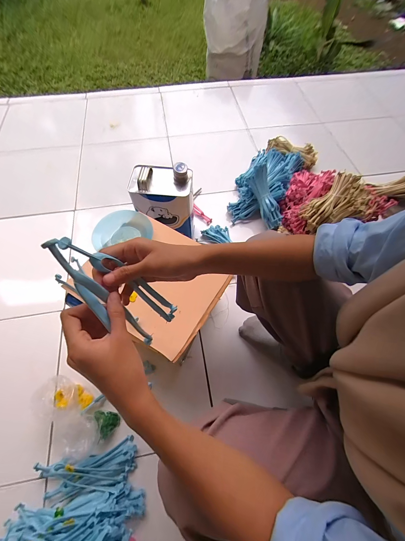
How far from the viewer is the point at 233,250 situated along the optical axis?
29.3 cm

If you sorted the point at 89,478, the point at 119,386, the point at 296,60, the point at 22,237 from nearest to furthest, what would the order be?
1. the point at 119,386
2. the point at 89,478
3. the point at 22,237
4. the point at 296,60

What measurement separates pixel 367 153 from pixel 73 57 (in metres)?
2.169

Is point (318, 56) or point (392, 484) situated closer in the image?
point (392, 484)

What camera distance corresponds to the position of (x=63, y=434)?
53.4 centimetres

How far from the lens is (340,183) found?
0.685 m

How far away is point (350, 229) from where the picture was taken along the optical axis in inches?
11.54

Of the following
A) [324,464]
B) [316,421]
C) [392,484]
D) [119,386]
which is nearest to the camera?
[392,484]

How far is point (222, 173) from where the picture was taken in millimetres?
1054

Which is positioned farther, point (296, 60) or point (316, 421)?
point (296, 60)

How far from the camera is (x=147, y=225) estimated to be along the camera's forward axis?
0.515 metres

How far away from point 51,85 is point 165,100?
1010 millimetres

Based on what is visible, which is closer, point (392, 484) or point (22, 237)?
point (392, 484)

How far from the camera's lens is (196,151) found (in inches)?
38.96

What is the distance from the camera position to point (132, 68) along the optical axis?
1704 mm

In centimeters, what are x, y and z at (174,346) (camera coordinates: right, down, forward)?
(-5.0, 13.9, 41.2)

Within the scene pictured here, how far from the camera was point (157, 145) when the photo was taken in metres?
1.008

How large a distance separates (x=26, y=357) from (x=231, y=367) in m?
0.652

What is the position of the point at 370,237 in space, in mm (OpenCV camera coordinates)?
(191, -37, 258)

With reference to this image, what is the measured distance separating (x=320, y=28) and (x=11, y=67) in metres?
2.077

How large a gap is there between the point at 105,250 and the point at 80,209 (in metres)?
0.725

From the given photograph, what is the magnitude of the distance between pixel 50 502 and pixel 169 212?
71.1 centimetres

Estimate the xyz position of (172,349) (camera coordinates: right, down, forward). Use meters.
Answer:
(-0.054, 0.143, 0.410)
